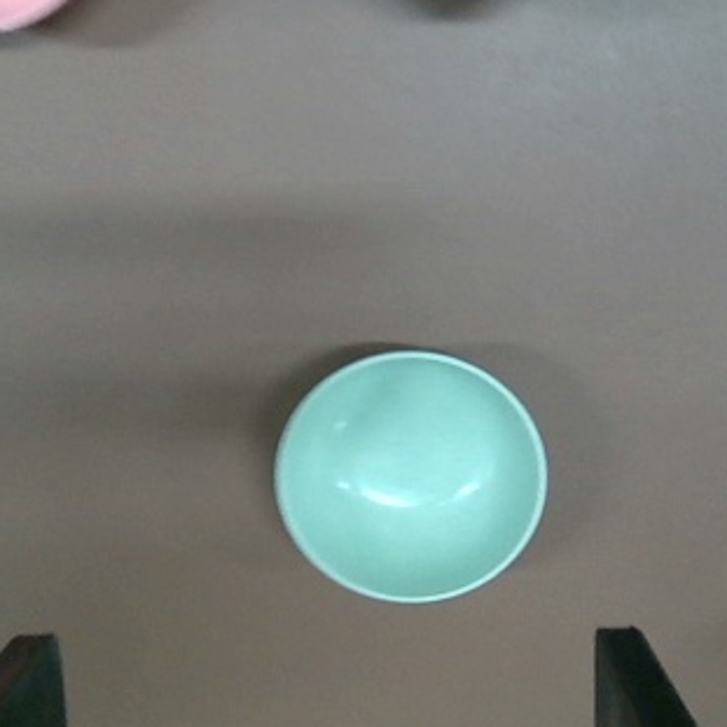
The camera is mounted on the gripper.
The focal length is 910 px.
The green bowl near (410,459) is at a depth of 50.6 centimeters.
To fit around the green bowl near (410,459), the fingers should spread 14.0 centimeters.
